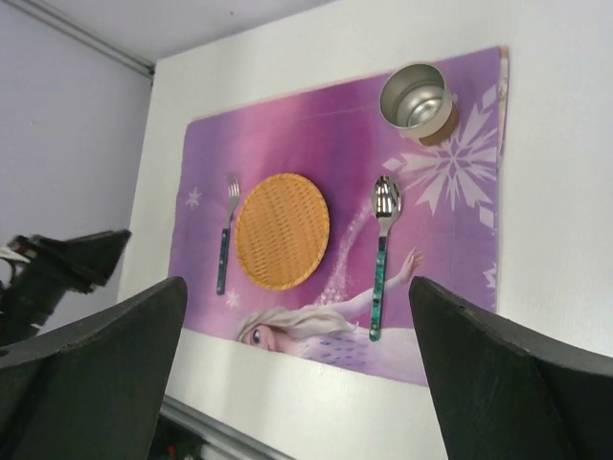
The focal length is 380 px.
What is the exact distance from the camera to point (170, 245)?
0.75m

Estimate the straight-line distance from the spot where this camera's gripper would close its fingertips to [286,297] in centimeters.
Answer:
42.8

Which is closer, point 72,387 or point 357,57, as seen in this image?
point 72,387

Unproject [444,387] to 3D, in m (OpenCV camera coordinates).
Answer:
(0.042, 0.047, 0.114)

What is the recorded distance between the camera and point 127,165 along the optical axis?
35.63 inches

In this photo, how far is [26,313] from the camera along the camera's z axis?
0.45m

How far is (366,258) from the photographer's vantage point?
503 mm

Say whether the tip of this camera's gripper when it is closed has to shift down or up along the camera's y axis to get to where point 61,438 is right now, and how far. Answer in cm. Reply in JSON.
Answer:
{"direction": "down", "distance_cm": 2.0}

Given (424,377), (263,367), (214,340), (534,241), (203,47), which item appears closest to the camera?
(534,241)

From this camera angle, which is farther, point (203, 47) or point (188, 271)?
point (203, 47)

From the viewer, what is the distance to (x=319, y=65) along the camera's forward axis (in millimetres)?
598

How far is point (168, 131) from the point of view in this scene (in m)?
0.81

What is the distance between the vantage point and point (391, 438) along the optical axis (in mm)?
455

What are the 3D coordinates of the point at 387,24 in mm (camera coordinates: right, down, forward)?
(117, -302, 539)

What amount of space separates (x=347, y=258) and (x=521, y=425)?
1.462ft

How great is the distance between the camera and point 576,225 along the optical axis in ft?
1.25

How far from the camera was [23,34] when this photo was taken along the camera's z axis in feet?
2.35

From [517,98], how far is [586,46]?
0.08 meters

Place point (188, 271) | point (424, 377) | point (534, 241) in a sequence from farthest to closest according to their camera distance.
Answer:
point (188, 271) > point (424, 377) > point (534, 241)

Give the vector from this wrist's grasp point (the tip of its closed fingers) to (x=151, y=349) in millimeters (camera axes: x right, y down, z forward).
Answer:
(-44, 16, -33)

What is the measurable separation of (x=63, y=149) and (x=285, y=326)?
0.62m

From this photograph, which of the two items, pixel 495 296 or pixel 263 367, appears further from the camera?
pixel 263 367

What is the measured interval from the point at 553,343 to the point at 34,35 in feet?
3.19

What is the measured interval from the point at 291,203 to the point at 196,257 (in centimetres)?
23.4

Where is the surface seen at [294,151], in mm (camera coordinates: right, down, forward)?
(-19, -130, 599)

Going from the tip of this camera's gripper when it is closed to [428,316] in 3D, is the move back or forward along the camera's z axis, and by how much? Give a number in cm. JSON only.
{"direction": "back", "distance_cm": 2.0}

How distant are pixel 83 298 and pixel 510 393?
94.0cm
